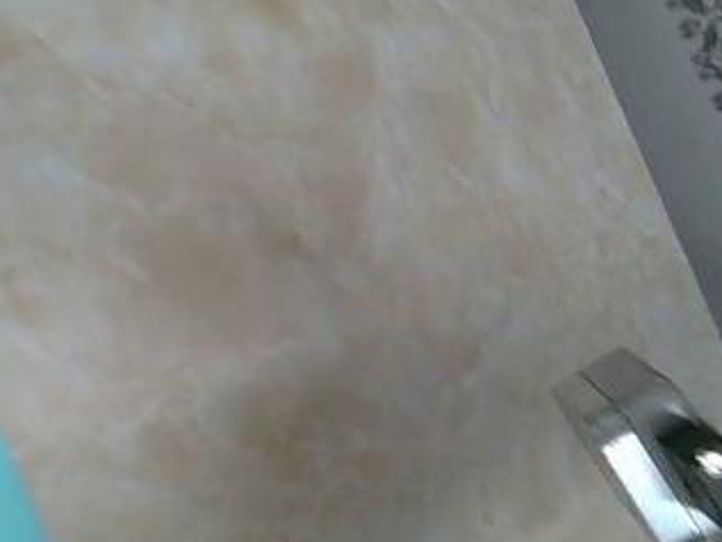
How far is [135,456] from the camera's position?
290 millimetres

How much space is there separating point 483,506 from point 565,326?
14.4cm

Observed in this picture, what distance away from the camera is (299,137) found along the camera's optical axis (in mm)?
412

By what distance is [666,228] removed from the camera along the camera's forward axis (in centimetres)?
66.7

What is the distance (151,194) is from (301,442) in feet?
0.367

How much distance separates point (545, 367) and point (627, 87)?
1.025 ft

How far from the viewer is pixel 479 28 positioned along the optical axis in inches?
22.70

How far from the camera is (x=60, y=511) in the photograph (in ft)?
0.864

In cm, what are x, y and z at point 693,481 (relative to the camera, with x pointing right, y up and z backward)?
(7.4, -4.8, -21.2)

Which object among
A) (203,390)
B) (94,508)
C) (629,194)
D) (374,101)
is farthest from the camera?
(629,194)

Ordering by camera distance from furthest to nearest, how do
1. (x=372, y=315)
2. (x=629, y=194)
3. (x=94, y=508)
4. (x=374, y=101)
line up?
(x=629, y=194) → (x=374, y=101) → (x=372, y=315) → (x=94, y=508)

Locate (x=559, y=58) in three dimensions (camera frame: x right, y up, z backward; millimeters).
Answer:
(132, 144, -644)

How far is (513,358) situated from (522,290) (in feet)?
0.154

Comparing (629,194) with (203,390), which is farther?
(629,194)

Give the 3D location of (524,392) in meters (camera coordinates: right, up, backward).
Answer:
(0.081, -0.062, -0.468)

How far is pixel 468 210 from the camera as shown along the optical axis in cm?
49.1

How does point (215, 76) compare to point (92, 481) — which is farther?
point (215, 76)

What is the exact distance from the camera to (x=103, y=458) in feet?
0.921

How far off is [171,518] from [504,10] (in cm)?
43.3

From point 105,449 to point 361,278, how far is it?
159 mm

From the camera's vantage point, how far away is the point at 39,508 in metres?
0.259

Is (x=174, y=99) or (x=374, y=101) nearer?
(x=174, y=99)

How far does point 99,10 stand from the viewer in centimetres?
35.1
